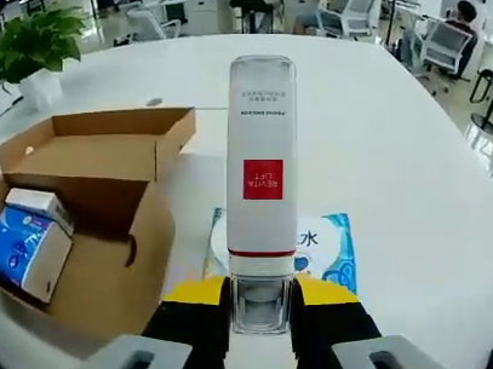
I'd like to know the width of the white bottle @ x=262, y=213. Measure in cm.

About 2.6cm

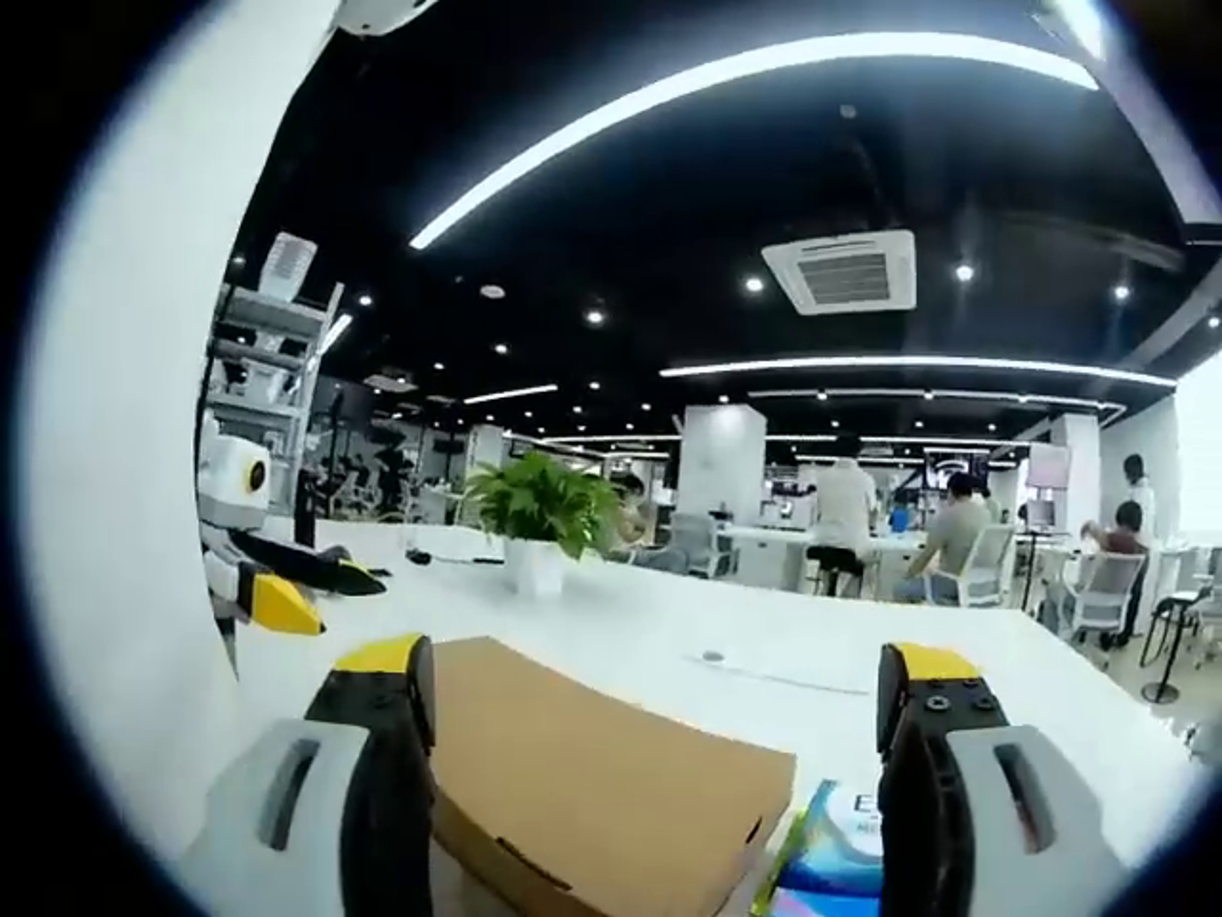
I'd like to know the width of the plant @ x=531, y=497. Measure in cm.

About 17.0cm

